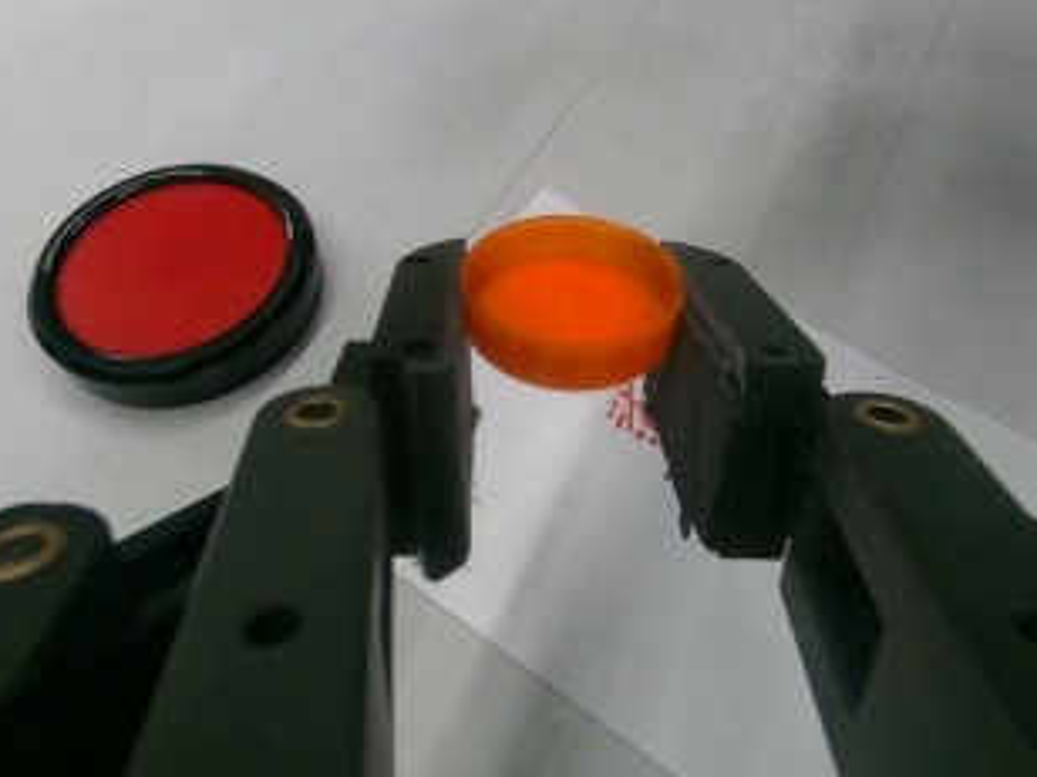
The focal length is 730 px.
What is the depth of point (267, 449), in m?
0.068
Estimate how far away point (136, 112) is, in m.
0.228
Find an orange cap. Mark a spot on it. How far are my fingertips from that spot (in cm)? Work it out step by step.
Where the fingertips would meet: pixel (544, 342), depth ≈ 10.8 cm
Orange cap: pixel (574, 301), depth ≈ 8.5 cm
Ahead = object depth - fingertip depth = 8.5 - 10.8 = -2.3 cm
Right of the fingertips ≈ 0.2 cm
Down from the fingertips ≈ -0.4 cm
Distance = √(ahead² + right² + down²) = √((-2.3)² + 0.2² + (-0.4)²) = 2.3 cm
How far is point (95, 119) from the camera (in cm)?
22.7
